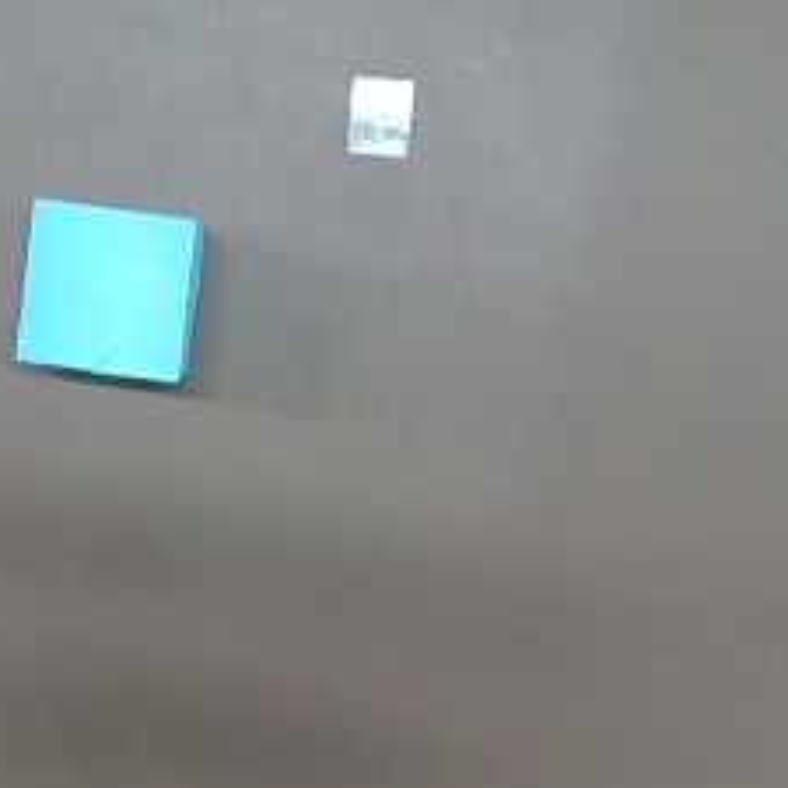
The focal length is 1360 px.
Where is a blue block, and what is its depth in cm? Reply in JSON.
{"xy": [106, 309], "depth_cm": 51.6}
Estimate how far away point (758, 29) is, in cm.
53.7
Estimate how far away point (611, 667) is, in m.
0.578
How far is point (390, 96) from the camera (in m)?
0.542
